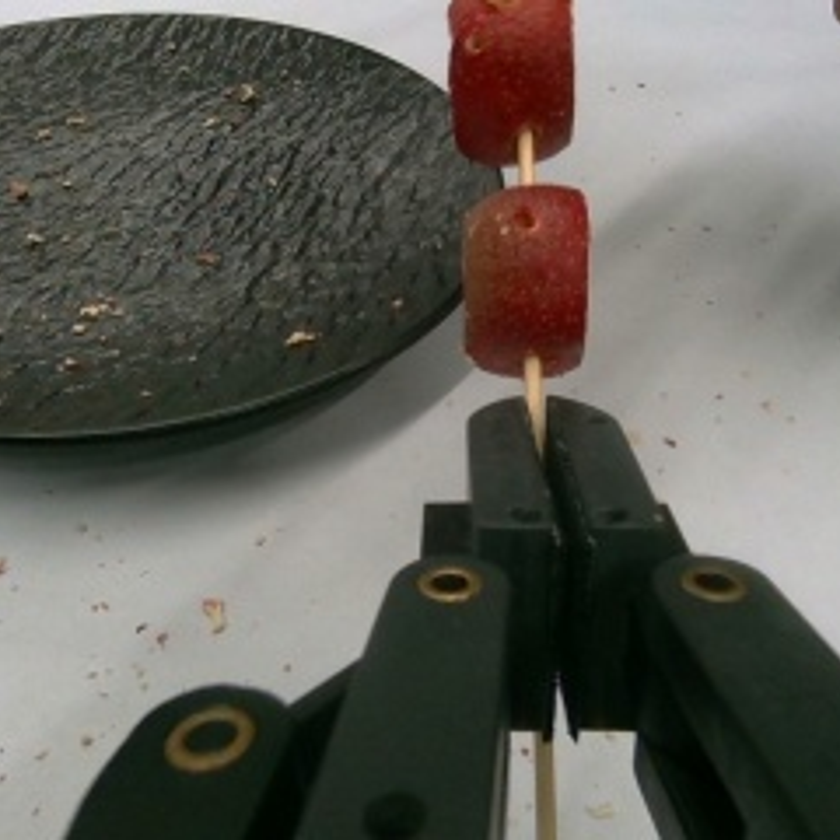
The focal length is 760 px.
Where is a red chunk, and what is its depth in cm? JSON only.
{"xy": [526, 236], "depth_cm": 9.6}
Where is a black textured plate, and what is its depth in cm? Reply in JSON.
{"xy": [141, 250], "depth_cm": 21.1}
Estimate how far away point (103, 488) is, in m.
0.170
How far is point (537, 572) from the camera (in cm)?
7.9
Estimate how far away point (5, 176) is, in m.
0.227
